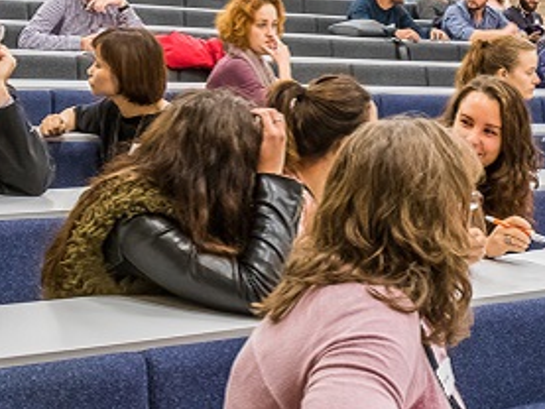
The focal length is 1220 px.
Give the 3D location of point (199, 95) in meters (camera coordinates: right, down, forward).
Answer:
(-0.13, -0.19, 2.16)

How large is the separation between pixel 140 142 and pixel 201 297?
32 centimetres

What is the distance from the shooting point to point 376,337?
61.2 inches

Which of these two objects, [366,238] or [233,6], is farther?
[233,6]

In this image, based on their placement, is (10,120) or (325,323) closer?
(325,323)

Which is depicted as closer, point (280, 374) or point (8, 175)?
point (280, 374)

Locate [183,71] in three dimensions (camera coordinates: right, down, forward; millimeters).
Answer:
(-414, -620, 5657)

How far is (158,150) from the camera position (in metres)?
2.17

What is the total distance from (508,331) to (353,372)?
0.96 metres

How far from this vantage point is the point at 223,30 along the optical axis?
506 centimetres

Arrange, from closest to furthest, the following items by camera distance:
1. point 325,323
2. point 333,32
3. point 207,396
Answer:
point 325,323 < point 207,396 < point 333,32

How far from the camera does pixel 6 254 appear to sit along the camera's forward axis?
9.01 feet

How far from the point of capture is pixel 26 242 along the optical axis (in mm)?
2786

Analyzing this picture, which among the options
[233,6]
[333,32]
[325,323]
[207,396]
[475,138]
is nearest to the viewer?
[325,323]

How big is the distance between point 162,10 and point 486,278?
5.92 metres

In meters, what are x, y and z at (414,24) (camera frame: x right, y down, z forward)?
(1.03, -1.31, 8.86)

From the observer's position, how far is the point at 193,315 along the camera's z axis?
2.14m

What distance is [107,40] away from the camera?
3.49m

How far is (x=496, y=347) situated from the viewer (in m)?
2.39

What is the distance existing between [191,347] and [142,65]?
1637 mm

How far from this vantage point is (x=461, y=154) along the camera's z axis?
1744 millimetres

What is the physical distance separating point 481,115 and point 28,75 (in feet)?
9.41

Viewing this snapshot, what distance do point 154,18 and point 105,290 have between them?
6.02 metres
